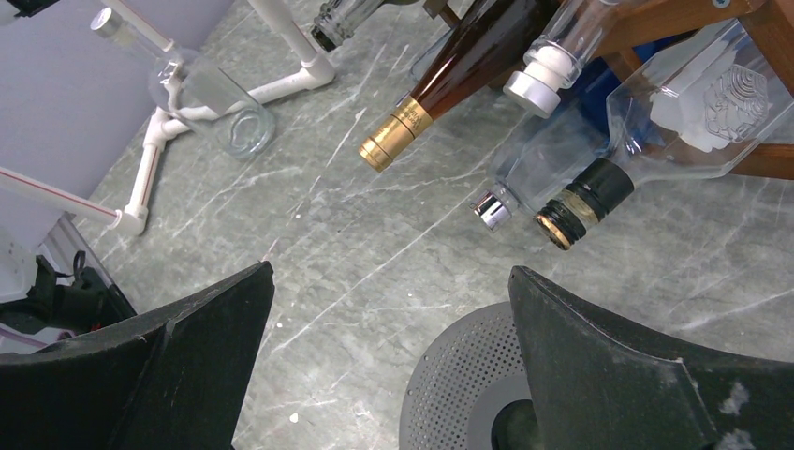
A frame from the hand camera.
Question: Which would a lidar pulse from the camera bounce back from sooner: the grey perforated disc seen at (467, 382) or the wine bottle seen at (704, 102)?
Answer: The wine bottle.

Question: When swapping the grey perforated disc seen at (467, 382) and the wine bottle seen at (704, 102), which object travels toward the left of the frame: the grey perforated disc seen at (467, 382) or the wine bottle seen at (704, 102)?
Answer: The wine bottle.

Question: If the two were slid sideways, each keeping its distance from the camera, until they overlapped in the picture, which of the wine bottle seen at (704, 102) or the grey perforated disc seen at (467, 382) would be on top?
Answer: The wine bottle.

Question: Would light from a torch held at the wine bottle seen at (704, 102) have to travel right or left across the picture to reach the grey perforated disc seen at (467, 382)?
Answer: Left.

